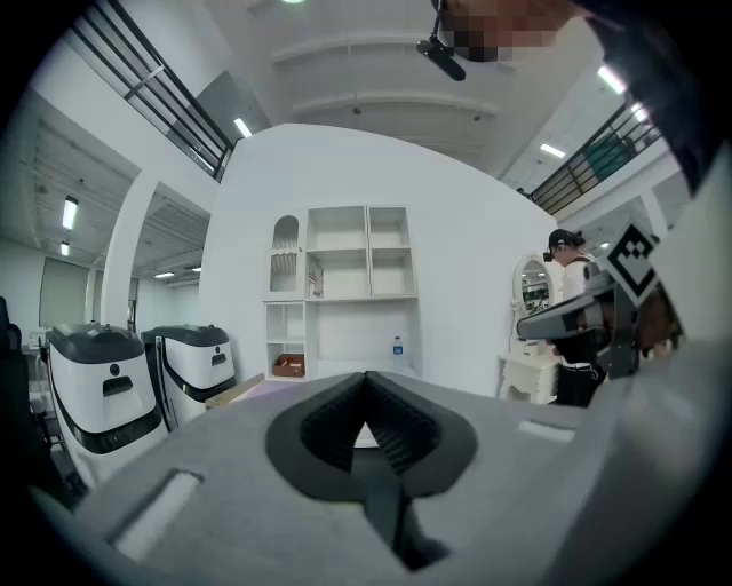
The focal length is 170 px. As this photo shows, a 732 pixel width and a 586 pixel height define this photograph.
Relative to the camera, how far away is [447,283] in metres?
1.290

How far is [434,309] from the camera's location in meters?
1.262

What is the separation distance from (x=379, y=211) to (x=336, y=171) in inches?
31.24

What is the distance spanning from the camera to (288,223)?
42.98 inches

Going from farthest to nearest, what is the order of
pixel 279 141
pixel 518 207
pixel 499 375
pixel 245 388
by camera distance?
pixel 279 141, pixel 518 207, pixel 499 375, pixel 245 388

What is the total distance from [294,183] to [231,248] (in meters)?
0.900

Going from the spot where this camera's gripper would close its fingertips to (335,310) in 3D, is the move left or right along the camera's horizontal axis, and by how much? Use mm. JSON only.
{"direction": "left", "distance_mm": 239}

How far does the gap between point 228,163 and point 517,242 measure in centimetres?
361.7

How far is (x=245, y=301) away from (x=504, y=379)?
2.258 meters

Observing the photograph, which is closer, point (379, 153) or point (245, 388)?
point (245, 388)

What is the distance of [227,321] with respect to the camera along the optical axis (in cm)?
132.2

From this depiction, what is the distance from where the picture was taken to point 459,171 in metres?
1.485

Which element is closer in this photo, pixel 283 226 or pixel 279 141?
pixel 283 226

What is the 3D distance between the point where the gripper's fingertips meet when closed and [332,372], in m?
1.219

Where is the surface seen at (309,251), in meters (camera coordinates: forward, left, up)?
(1.071, 0.367, 0.250)

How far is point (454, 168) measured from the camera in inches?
58.69

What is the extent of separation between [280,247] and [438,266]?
1.171 m

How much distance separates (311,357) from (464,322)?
1152 millimetres

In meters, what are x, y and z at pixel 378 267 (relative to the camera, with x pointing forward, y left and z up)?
(1.317, -0.088, 0.175)

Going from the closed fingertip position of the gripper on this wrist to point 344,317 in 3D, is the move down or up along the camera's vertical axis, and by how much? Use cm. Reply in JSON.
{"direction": "down", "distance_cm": 15.3}

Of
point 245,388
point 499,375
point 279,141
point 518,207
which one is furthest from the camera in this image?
point 279,141

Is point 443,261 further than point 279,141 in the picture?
No

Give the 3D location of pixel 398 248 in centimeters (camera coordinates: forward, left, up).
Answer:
(109.5, -20.8, 26.6)

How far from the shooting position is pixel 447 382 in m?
1.162

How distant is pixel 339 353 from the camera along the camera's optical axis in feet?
4.045

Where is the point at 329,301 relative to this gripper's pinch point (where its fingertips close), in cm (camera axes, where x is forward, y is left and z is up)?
(97.0, 23.9, -2.0)

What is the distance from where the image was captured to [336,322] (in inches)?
49.93
